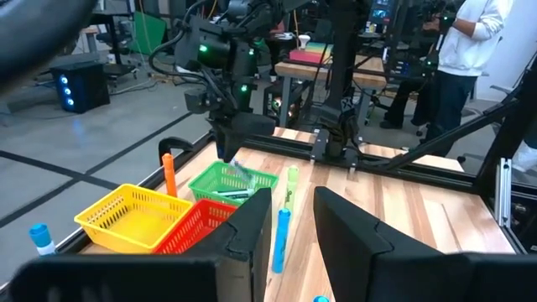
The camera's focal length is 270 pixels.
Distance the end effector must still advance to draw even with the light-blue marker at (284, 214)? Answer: 23.1 cm.
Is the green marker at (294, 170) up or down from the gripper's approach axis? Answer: In the gripper's frame, the vertical direction toward the green marker at (294, 170) is down.
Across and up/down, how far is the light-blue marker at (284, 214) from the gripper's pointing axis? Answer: The gripper should go 0.8 cm right and 15.4 cm down.
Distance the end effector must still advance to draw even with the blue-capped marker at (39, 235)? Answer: 17.4 cm.
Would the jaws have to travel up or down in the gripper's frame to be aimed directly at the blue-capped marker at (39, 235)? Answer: Move the gripper down.
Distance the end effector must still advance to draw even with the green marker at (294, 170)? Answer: 34.8 cm.
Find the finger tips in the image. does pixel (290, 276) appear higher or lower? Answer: In the image, pixel (290, 276) appears lower than the finger tips.
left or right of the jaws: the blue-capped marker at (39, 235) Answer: That's left.
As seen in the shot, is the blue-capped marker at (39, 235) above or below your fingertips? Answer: The blue-capped marker at (39, 235) appears below the fingertips in the shot.
